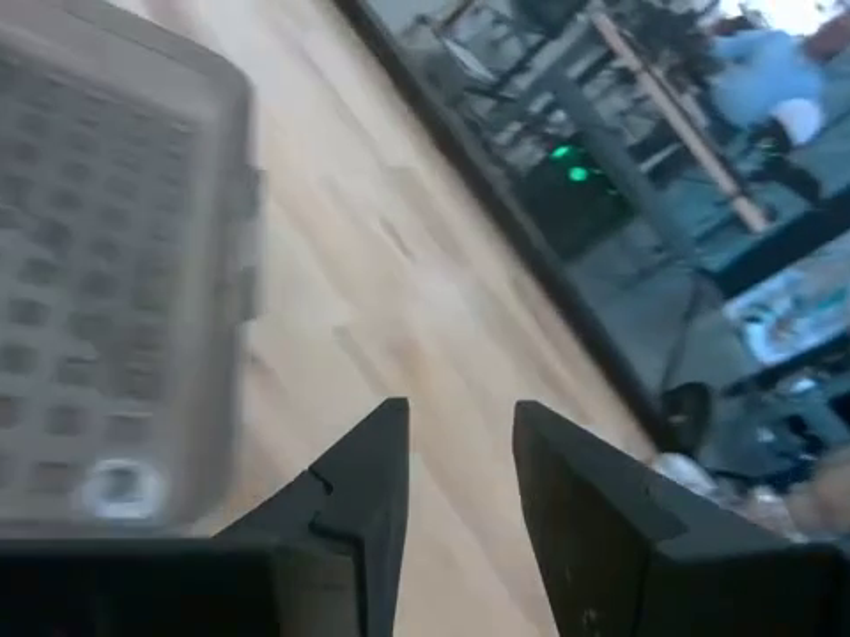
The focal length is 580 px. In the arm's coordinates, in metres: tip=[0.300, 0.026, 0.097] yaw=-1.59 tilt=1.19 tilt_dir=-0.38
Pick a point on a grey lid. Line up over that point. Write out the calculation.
Grey lid: at (9, 282)
Where the gripper would land: (185, 566)
Error right in the image ~ -0.080 m
Error up in the image ~ 0.075 m
Image right, in the arm's axes = (cos(yaw), sin(yaw)) = (cos(-1.59), sin(-1.59)) = (-0.019, -1.000)
Image up, in the arm's axes = (-sin(yaw), cos(yaw)) = (1.000, -0.019)
Move = error right * image right + error up * image up = -0.080 * (-0.019, -1.000) + 0.075 * (1.000, -0.019) = (0.077, 0.079) m
Target = tip + move = (0.300, 0.026) + (0.077, 0.079) = (0.377, 0.105) m
Distance to move = sqrt(0.077**2 + 0.079**2) = 0.110 m
Lined up before moving (within 0.02 m)? 0.110 >= 0.02, so no
